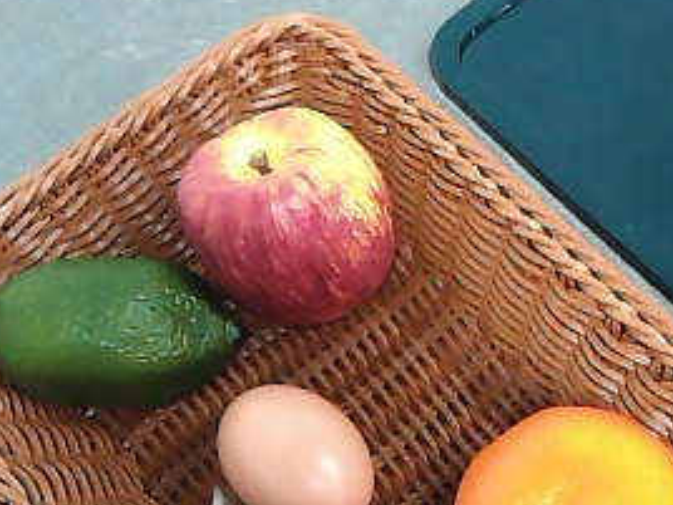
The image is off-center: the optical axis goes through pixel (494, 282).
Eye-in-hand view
pos of the red apple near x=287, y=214 relative to cam, x right, y down, z forward, in centimetres
(-6.8, -2.2, 37.3)
Give me the signed offset of the green avocado from the camera along each of the axes x right, y down, z forward, in centimetres.
(-13.7, 1.7, 38.3)
How many centimetres is the egg from the camera along each axis? The axes are x right, y down, z forward; give signed x, y, z.
(-6.3, 5.7, 36.4)
